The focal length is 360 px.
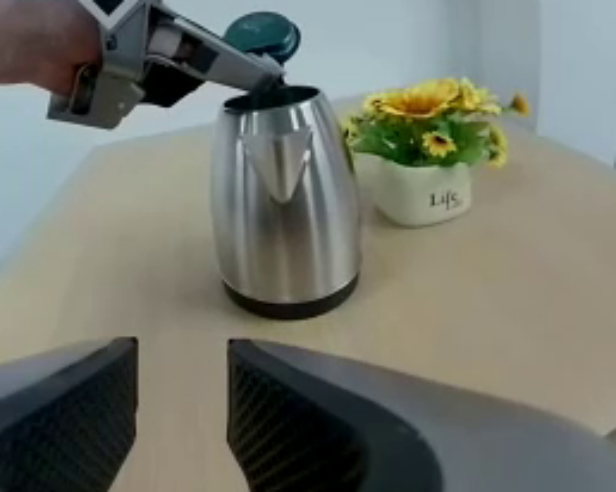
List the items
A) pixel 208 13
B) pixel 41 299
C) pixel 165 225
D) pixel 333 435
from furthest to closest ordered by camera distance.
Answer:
1. pixel 208 13
2. pixel 165 225
3. pixel 41 299
4. pixel 333 435

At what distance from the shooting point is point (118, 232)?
0.512 meters

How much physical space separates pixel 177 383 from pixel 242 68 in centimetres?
27.3

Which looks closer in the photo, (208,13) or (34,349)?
(34,349)

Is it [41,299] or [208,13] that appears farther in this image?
[208,13]

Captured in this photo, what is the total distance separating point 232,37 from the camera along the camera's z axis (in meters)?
0.357

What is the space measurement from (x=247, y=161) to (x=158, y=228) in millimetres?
291

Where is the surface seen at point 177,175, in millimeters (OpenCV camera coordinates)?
(-257, -139, 686)

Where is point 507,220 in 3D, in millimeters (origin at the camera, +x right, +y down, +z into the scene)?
(263, -25, 486)

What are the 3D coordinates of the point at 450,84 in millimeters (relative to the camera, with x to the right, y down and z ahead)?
(181, -184, 424)

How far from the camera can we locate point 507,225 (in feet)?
1.565

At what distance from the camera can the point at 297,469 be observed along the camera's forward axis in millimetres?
89

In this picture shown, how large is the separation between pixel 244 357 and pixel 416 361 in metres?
0.254

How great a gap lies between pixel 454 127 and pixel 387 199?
0.121m

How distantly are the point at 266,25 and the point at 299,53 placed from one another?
2.262 feet

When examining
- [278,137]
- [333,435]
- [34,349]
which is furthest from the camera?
[34,349]

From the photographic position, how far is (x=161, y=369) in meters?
0.315

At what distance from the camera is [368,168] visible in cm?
64.6

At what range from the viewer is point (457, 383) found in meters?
0.305

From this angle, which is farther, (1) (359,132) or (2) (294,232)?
(1) (359,132)

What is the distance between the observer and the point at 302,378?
9.5cm

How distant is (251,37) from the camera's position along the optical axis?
35.4cm

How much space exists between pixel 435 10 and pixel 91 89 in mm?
1172
